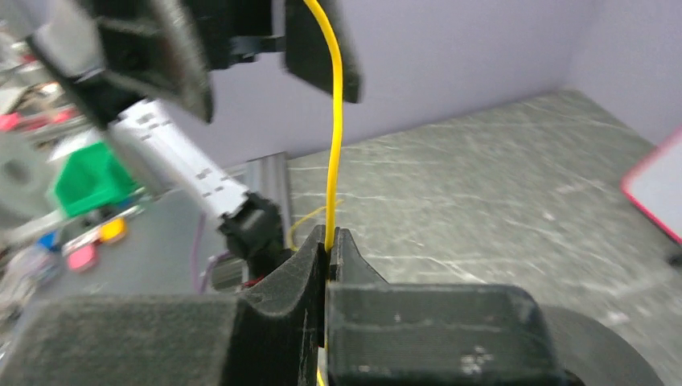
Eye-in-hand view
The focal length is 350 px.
How far away from the viewer does the spot at column 466, row 174 sit? Answer in inches. Answer: 27.0
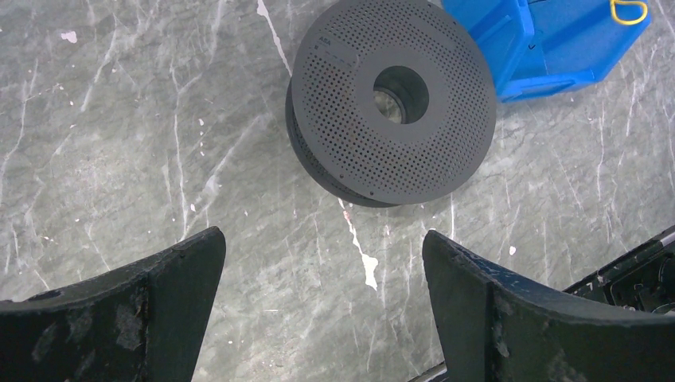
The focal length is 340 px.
How far away from the viewer does the spot at column 281, row 329 sit? Answer in inches. Answer: 13.1
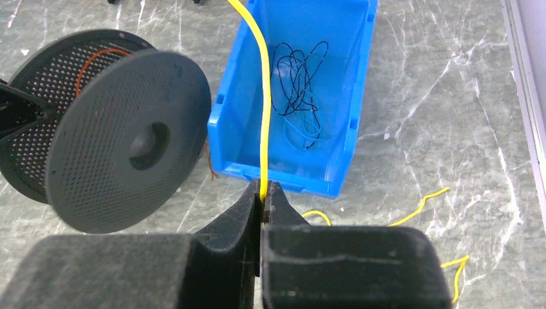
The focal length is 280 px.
How far away from the viewer does the spot at column 88, row 222 sit? Answer in inches. Answer: 10.1
